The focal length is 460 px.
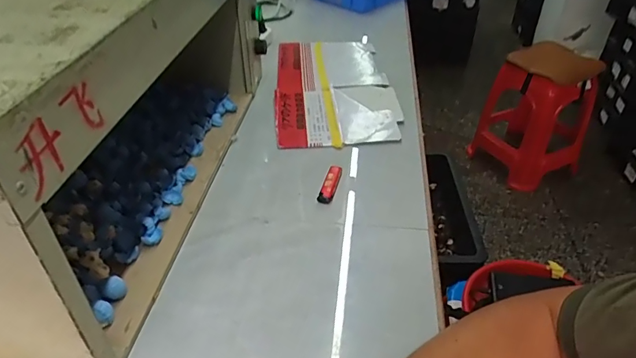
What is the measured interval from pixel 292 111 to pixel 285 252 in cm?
31.9

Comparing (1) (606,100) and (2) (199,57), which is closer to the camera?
(2) (199,57)

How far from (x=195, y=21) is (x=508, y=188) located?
1.44 meters

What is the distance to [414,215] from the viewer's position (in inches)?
23.89

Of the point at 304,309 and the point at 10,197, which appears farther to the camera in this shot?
the point at 304,309

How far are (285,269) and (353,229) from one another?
0.329 feet

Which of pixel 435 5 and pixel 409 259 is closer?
pixel 409 259

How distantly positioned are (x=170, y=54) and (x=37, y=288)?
272 mm

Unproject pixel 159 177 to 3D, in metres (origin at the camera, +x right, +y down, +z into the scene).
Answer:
(-0.218, -0.001, 0.634)

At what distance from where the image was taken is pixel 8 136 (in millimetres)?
290

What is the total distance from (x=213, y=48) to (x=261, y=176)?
0.826 feet

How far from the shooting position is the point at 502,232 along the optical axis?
1580mm

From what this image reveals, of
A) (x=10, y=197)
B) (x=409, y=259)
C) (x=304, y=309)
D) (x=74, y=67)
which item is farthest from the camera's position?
(x=409, y=259)

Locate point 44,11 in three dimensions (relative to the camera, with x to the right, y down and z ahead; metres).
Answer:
(-0.244, -0.149, 0.415)

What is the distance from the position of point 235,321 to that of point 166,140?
335mm

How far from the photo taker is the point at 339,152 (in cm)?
72.8

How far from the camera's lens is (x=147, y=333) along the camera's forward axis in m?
0.48

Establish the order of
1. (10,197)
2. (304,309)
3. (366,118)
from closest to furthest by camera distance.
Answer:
1. (10,197)
2. (304,309)
3. (366,118)

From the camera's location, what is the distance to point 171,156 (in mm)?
683

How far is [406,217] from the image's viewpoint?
23.78 inches

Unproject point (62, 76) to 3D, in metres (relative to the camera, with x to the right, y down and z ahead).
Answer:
(-0.183, -0.073, 0.334)

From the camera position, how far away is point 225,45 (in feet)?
2.58

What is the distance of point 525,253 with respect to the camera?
1.49 meters
